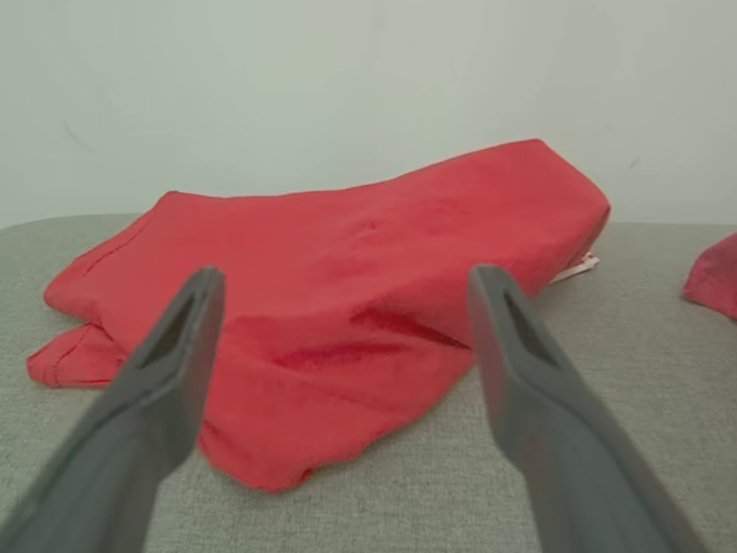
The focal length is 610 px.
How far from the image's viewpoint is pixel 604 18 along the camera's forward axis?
22.76 inches

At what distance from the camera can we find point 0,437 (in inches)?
10.76

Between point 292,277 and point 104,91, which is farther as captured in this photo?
point 104,91

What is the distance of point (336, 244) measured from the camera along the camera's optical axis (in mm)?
336

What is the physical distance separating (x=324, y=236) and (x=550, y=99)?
36.7 cm

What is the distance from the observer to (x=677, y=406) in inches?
11.41

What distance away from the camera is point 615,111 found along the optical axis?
0.62 metres

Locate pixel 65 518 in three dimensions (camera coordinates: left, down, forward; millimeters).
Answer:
(32, 25, 61)

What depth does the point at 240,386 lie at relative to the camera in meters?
0.25

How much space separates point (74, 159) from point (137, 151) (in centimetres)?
7.5

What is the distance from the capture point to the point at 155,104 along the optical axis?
62.8 centimetres

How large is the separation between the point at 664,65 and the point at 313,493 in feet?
1.82

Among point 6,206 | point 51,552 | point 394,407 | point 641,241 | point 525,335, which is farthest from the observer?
point 6,206

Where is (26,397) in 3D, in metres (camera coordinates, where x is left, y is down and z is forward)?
(0.172, 0.061, 0.296)

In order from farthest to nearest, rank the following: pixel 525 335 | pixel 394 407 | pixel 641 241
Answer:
1. pixel 641 241
2. pixel 394 407
3. pixel 525 335

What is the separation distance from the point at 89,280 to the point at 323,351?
0.18 metres

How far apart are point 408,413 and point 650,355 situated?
0.14 meters

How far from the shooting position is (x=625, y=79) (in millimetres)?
604

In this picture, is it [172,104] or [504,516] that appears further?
[172,104]

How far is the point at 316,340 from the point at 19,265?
0.30 metres

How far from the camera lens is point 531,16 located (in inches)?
22.81

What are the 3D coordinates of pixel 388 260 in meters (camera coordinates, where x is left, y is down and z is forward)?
(-0.010, -0.008, 0.301)

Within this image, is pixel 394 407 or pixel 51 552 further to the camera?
pixel 394 407
